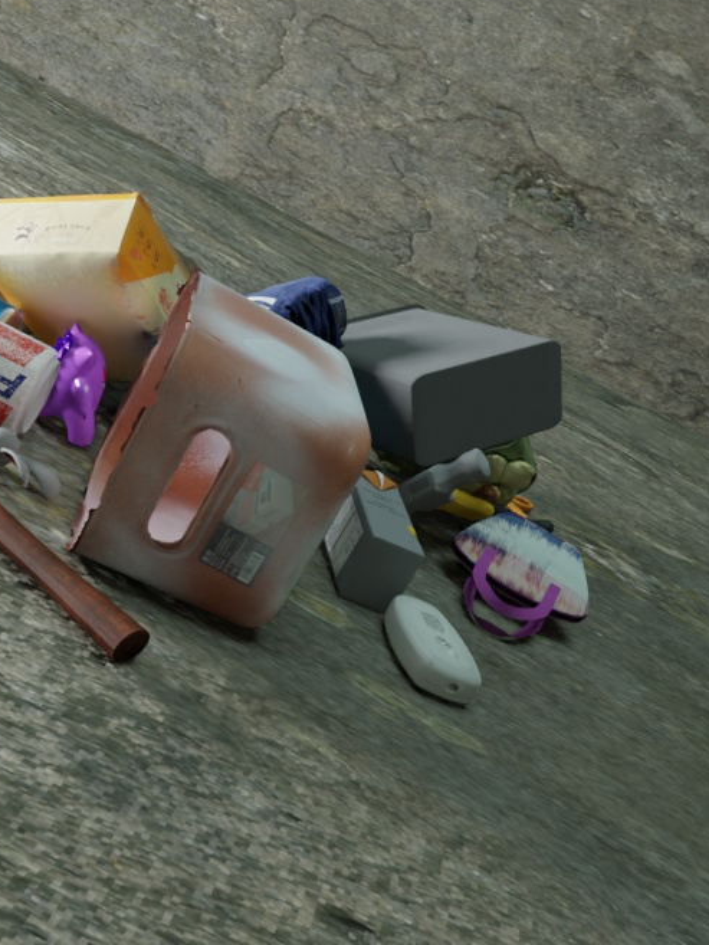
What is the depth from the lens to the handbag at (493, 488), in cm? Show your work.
Edge pixels: (378, 470), (534, 453)
Actual size across the view ≈ 16.9 cm
Size in the image = √((534 - 378)² + (470 - 453)²) = 157 px
Focal length ≈ 1320 px
Distance from the camera = focal length × actual size / size in the image = 1320 × 16.9 / 157 = 142.1 cm
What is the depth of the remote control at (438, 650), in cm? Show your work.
Edge pixels: (393, 598), (467, 705)
Actual size across the view ≈ 10.0 cm
Size in the image = √((467 - 393)² + (705 - 598)²) = 130 px
Distance from the camera = focal length × actual size / size in the image = 1320 × 10.0 / 130 = 101.5 cm
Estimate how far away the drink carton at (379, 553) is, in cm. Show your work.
Edge pixels: (399, 492), (337, 593)
Actual size across the view ≈ 10.0 cm
Size in the image = √((399 - 337)² + (593 - 492)²) = 119 px
Distance from the camera = focal length × actual size / size in the image = 1320 × 10.0 / 119 = 110.9 cm
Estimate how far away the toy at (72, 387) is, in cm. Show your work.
Edge pixels: (90, 338), (68, 442)
Actual size across the view ≈ 8.9 cm
Size in the image = √((90 - 68)² + (442 - 338)²) = 106 px
Distance from the camera = focal length × actual size / size in the image = 1320 × 8.9 / 106 = 110.8 cm
